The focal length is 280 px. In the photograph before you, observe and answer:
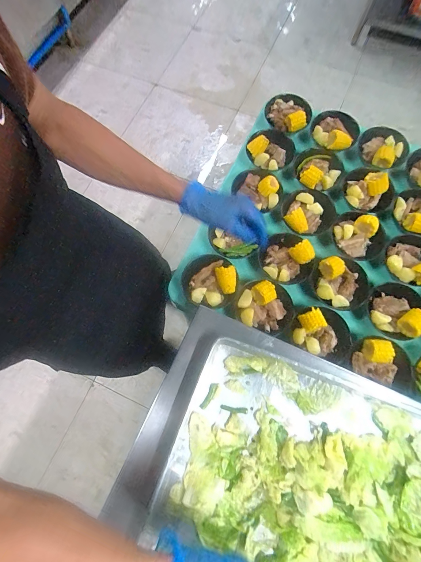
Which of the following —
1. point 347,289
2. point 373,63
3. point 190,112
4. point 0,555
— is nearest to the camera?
point 0,555

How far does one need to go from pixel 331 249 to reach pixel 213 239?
1.029ft

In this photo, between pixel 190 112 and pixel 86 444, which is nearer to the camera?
pixel 86 444

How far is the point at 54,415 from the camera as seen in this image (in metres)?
1.31

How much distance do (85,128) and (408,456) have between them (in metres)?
0.75

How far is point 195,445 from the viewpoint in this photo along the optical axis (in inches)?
20.02

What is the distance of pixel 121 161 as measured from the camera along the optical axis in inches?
17.40

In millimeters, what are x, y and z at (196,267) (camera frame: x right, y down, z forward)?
(-37, -35, 723)

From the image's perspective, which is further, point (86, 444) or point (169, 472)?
point (86, 444)

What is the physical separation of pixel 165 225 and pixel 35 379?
990mm

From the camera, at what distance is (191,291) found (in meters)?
0.69

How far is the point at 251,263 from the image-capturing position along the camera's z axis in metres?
0.75

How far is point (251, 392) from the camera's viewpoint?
539mm

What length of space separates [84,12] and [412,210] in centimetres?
210.8

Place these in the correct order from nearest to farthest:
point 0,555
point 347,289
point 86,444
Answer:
point 0,555, point 347,289, point 86,444

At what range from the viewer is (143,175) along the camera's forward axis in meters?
0.45

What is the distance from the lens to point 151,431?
567 mm

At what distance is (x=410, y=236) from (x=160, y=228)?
112.4 cm

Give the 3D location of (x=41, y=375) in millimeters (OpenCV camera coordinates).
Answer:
(-818, 455, 1360)

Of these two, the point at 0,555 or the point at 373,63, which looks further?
the point at 373,63

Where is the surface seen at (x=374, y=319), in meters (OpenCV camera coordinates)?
(0.398, 0.094, 0.682)

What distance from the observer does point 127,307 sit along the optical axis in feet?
2.38

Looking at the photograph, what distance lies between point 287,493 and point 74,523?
1.103 ft
